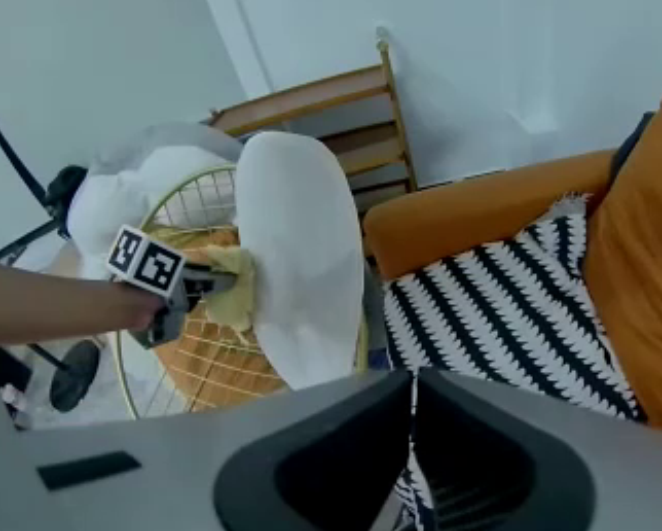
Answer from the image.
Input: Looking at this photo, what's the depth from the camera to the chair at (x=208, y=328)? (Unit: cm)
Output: 71.7
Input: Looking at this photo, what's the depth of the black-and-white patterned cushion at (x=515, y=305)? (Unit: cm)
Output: 50.4
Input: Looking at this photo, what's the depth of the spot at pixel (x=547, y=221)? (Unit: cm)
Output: 50.5
